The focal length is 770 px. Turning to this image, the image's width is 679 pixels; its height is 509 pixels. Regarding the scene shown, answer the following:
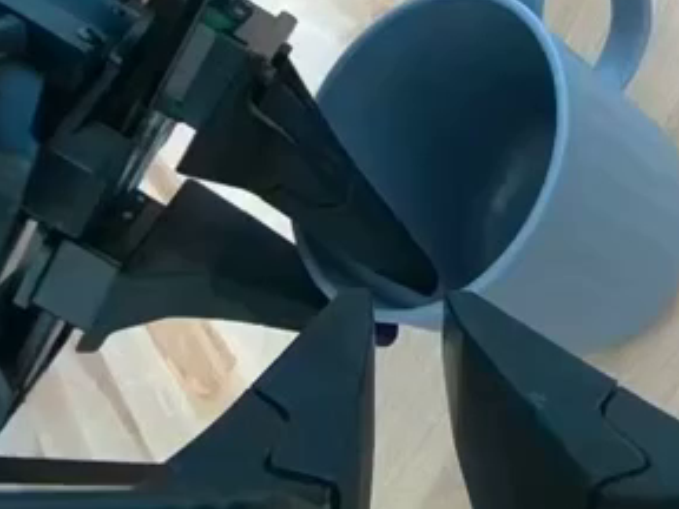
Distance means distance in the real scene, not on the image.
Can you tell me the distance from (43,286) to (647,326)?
167 mm

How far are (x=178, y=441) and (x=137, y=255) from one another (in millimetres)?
297

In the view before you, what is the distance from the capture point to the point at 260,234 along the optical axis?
0.21 meters

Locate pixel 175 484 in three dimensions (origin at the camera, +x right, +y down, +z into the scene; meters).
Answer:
(-0.012, 0.017, 0.058)

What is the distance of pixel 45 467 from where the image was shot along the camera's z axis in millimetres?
273

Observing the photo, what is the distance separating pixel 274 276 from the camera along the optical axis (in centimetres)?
20.0

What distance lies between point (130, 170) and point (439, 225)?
0.10 meters

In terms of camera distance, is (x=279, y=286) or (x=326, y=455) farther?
(x=279, y=286)

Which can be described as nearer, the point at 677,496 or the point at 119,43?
the point at 677,496

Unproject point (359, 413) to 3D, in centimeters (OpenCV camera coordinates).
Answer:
(0.2, 1.4, 7.2)

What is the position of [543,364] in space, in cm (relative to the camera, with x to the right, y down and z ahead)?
(2.2, 1.2, 8.3)

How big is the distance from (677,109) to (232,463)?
0.720 ft

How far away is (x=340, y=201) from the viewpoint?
188 millimetres

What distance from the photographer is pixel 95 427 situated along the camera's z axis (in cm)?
52.5

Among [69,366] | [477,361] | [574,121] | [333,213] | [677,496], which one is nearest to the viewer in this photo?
[677,496]

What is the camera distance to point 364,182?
0.19 m

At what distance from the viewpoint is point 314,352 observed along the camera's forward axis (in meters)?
0.09

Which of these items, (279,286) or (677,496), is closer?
(677,496)

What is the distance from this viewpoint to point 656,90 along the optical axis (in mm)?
245

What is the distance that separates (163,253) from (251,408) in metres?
0.12

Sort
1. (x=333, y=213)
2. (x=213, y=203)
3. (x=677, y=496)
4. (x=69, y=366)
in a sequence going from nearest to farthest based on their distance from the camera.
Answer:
(x=677, y=496) → (x=333, y=213) → (x=213, y=203) → (x=69, y=366)

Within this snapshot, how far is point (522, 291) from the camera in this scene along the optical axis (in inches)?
6.76

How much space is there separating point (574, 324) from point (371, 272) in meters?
0.05
